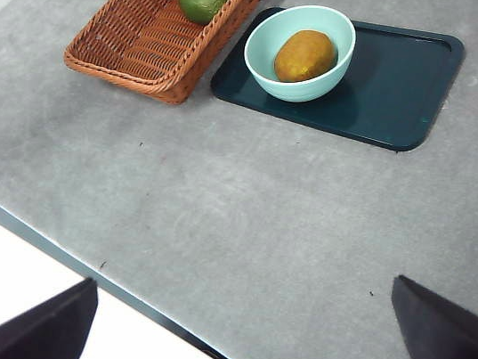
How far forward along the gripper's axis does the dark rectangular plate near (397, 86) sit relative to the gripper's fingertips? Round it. 35 cm
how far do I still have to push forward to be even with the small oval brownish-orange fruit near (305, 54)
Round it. 36 cm
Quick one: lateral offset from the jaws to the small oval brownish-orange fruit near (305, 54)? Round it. right: 7 cm
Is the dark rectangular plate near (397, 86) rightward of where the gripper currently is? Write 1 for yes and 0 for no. 1
